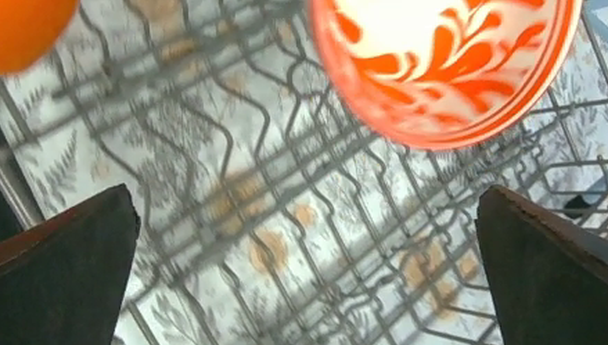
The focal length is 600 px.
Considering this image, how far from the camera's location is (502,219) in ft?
0.427

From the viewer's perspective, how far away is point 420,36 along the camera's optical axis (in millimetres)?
256

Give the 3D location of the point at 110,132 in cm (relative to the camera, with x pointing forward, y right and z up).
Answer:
(36.0, -11.7, 2.5)

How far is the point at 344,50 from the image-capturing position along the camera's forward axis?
0.236 meters

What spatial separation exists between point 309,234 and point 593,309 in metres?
0.346

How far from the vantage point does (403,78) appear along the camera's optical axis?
0.252 meters

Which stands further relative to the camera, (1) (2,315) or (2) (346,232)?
(2) (346,232)

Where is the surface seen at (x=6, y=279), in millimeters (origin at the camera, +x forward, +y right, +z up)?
(90, -44, -16)

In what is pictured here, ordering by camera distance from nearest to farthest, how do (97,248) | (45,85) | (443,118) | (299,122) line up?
(97,248) → (443,118) → (45,85) → (299,122)

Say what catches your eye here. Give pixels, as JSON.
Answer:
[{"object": "wires", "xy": [243, 150]}]

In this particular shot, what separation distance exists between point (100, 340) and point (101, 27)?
0.275m

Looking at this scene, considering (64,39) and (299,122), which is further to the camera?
(299,122)

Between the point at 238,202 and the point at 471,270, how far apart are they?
0.229m

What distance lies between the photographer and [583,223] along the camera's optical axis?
1.832 feet

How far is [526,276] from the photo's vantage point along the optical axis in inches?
4.61

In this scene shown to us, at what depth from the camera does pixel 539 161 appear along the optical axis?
22.75 inches

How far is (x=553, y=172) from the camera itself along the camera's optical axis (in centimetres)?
59.1
